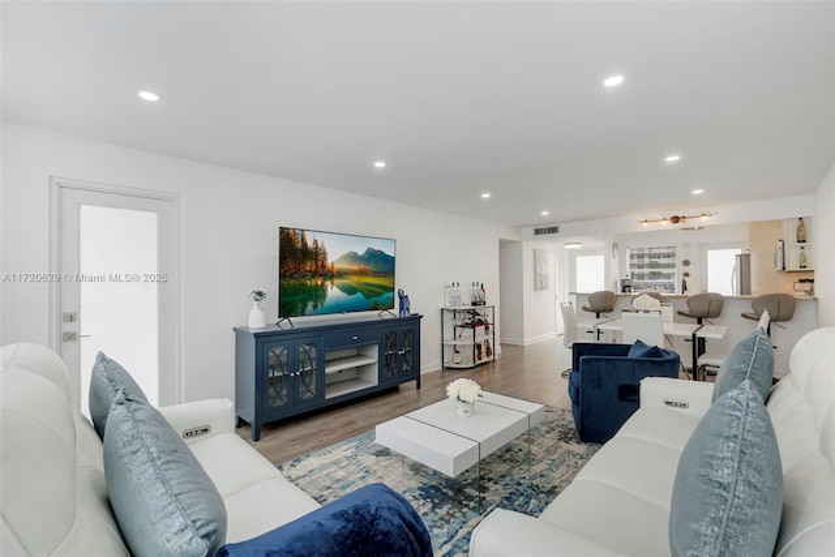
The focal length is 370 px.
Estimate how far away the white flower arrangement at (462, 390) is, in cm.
249.6
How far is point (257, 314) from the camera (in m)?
3.37
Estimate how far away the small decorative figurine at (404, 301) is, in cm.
466.8
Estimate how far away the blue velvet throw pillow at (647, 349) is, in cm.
289.8
